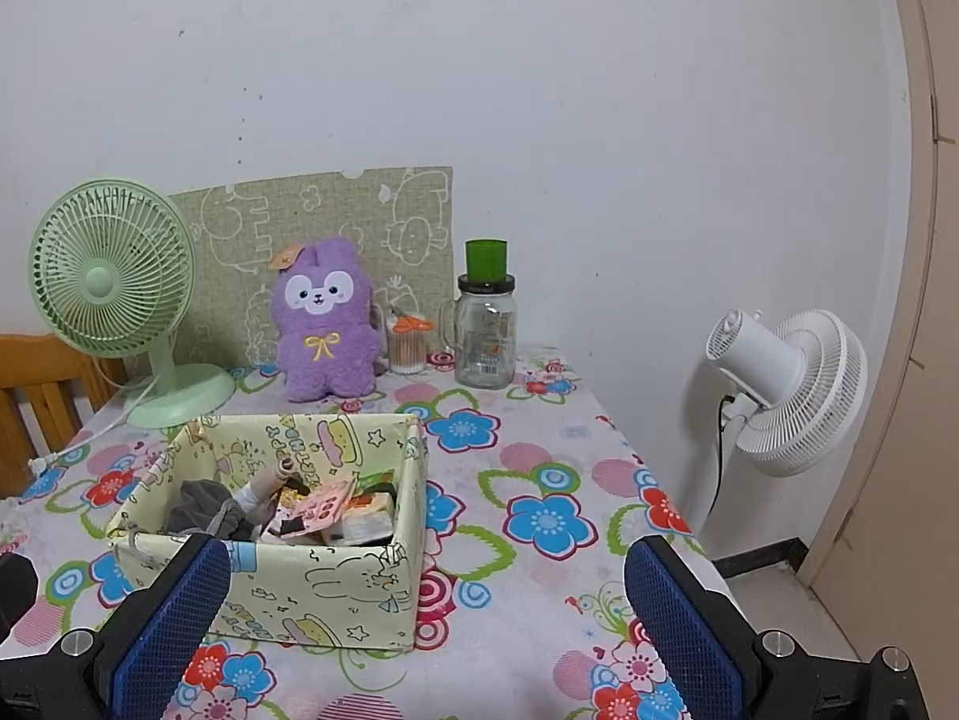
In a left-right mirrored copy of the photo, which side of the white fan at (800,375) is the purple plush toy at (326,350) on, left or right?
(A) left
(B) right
(B)
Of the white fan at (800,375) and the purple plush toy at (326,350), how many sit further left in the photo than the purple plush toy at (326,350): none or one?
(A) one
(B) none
(B)
